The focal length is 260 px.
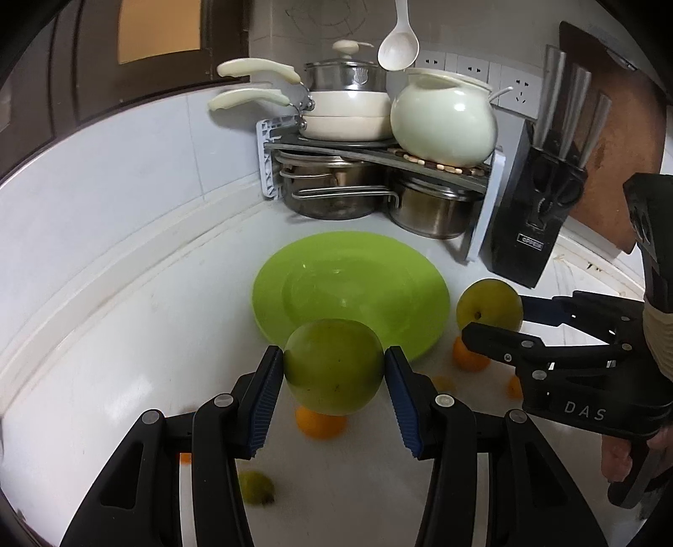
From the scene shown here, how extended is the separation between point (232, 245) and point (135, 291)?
170 millimetres

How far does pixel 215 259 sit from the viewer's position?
1.151ft

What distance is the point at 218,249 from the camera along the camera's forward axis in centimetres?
37.0

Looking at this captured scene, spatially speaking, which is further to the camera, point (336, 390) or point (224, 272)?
point (224, 272)

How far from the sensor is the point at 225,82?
1.166 ft

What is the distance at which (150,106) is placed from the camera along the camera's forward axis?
230mm

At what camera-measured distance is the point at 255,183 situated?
46.4 cm

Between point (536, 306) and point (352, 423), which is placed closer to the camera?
point (536, 306)

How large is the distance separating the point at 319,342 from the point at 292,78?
0.402 meters

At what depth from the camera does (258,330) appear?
10.23 inches

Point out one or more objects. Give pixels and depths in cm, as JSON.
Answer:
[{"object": "black knife block", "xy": [534, 219], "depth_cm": 26.2}, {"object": "green apple", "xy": [332, 367], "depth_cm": 10.1}, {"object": "lime green plate", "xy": [349, 290], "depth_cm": 29.9}]

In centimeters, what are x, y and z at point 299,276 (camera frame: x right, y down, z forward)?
(-4.1, -1.2, 31.5)

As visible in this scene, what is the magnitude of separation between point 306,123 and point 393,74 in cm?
23.8

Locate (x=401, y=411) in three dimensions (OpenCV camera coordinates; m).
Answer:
(0.024, 0.045, 0.083)

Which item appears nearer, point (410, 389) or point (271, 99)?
point (410, 389)

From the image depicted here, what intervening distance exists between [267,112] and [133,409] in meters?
0.519

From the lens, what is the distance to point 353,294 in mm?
294

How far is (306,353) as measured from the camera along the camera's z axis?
0.105 metres
